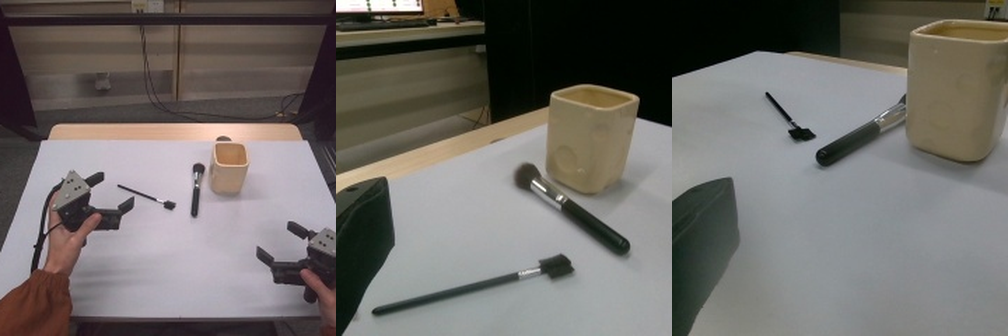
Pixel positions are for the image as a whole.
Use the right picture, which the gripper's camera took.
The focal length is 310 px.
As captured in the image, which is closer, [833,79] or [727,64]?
[833,79]

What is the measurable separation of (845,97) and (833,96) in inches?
0.75

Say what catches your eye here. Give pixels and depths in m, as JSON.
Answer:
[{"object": "cup", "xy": [964, 85], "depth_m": 0.233}]

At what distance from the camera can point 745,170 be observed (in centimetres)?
29.8

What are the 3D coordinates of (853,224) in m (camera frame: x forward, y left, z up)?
(0.226, -0.010, -0.042)

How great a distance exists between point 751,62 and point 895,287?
567 mm

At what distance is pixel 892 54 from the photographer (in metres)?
1.650

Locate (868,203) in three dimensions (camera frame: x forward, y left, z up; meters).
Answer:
(0.243, -0.023, -0.028)

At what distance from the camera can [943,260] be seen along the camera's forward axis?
0.191 metres

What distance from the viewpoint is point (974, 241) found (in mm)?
202

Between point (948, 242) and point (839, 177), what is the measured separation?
0.112 m

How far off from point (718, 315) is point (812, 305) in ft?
0.176

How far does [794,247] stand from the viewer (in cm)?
21.4

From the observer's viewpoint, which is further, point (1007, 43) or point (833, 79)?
point (833, 79)

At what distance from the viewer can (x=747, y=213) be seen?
0.246 m

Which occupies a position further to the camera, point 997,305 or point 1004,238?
point 1004,238

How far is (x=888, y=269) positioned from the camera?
0.190 metres

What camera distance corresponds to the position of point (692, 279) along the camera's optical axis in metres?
0.068
